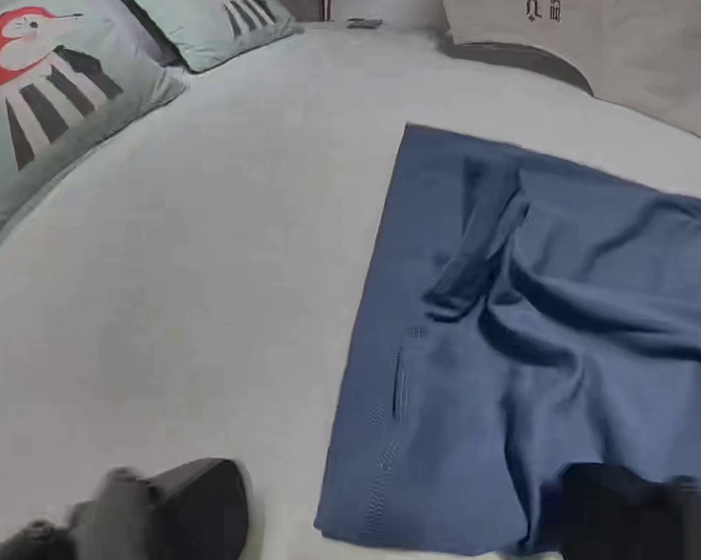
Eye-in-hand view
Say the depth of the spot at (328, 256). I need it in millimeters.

It's 205 mm away.

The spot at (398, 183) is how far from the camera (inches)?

About 9.7 in.

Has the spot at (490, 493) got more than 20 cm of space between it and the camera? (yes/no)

No

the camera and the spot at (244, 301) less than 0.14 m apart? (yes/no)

No

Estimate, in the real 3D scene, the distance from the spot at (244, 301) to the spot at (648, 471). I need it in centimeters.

It comes to 21.4 cm.

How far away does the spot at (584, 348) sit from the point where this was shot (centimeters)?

Maybe 14.1 cm.

